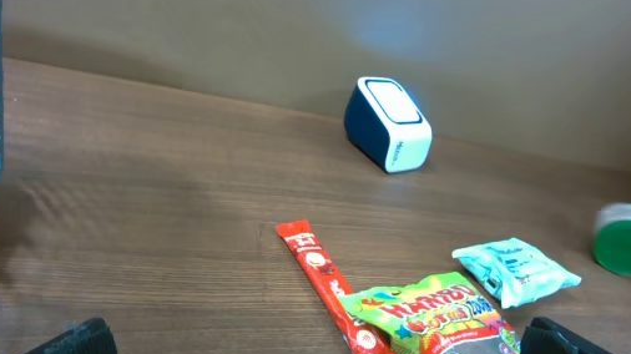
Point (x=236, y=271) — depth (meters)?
0.325
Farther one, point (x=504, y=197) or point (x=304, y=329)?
point (x=504, y=197)
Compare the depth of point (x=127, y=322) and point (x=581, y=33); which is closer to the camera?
point (x=127, y=322)
